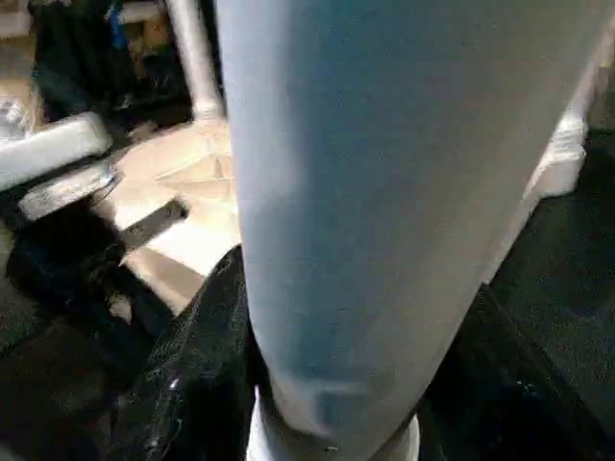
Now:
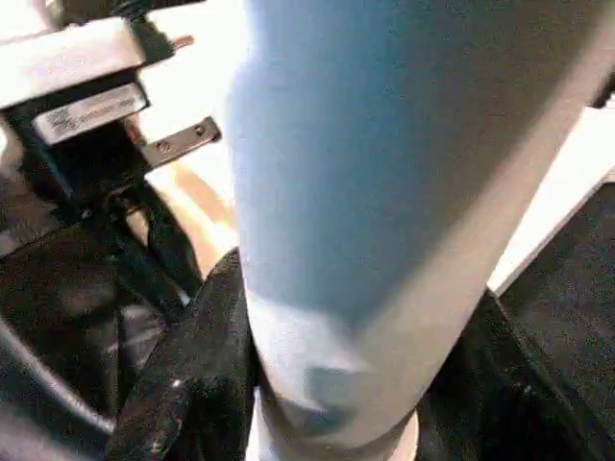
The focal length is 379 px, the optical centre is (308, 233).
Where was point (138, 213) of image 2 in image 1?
[121, 303]
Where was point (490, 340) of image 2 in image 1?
on the gripper
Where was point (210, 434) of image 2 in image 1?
on the gripper
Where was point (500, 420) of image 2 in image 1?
on the gripper
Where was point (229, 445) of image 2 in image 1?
on the gripper
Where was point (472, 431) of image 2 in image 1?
on the gripper
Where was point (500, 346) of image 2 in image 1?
on the gripper
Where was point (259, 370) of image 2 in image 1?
on the gripper
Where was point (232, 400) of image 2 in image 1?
on the gripper
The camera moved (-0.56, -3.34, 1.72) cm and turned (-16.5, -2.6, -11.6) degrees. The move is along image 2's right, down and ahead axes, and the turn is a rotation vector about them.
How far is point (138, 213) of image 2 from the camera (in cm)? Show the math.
Match in image 1: (121, 303)
Lens distortion: small
Corrected for the turn = (121, 303) rotated by (16.5, 2.6, 11.6) degrees = (142, 157)
Disparity in y = 157 - 213 = -56 px
Pixels from centre = 157 - 233 = -76 px
Depth = (focal length * move down - pixels from centre * move ahead) / disparity = (379 * (-3.34) - (-76) * 1.72) / (-56) = (-1265.86 - (-130.72)) / (-56) = -1135.14 / (-56) = 20.3 cm
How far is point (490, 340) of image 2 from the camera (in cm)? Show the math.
Match in image 1: it moves with the camera, so can't triangulate
Estimated depth ~ 6.6 cm
